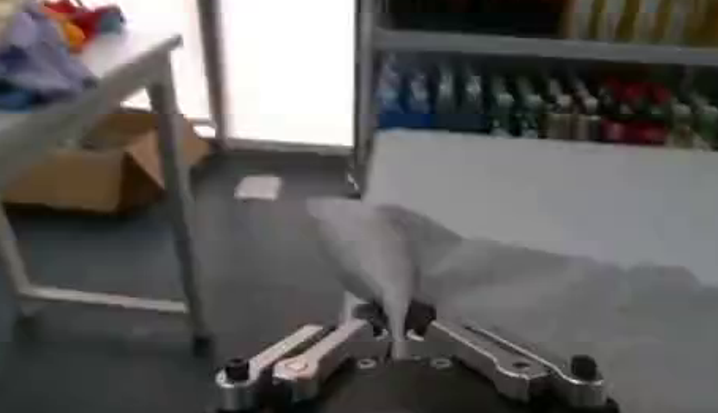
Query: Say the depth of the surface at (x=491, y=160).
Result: About 52.6 cm.
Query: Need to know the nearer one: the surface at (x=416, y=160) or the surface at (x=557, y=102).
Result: The surface at (x=416, y=160).
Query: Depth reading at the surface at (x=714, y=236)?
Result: About 41.8 cm.
